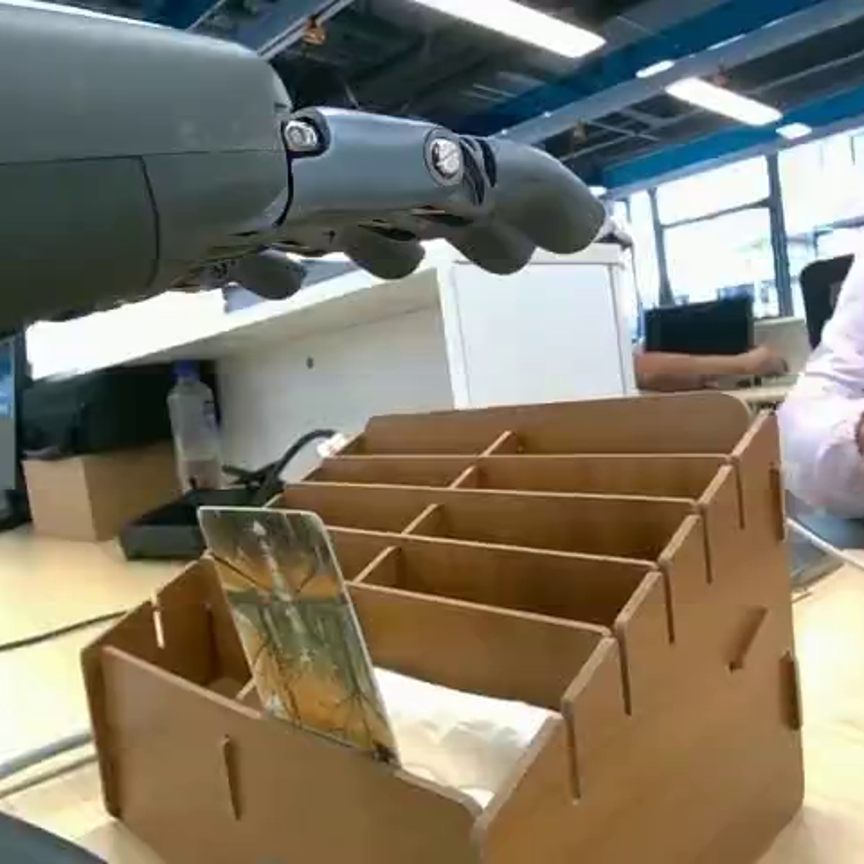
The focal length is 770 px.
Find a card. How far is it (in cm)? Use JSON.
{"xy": [301, 630], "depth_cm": 17.7}
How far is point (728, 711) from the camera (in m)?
0.205
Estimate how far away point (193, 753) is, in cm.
23.0
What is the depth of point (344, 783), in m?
0.175
